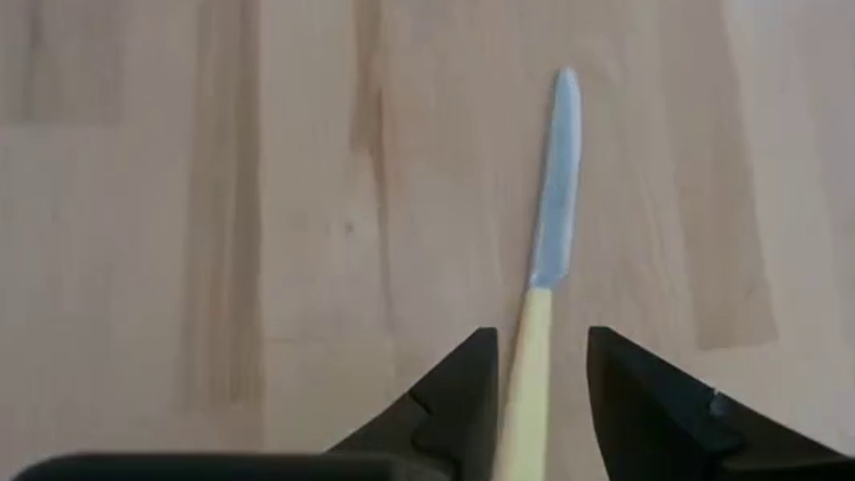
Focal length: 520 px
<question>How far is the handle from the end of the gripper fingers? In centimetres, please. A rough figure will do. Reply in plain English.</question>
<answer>Estimated at 12 cm.</answer>
